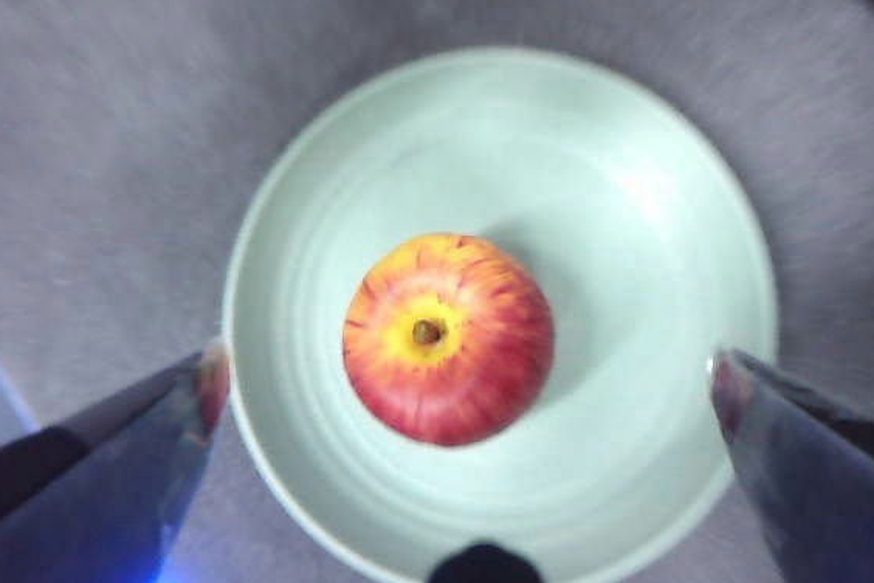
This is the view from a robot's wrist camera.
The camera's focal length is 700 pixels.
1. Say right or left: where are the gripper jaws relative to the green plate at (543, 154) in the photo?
left
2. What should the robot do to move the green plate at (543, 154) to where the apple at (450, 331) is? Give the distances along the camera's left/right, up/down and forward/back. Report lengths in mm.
35 millimeters left; 61 millimeters down; 72 millimeters back
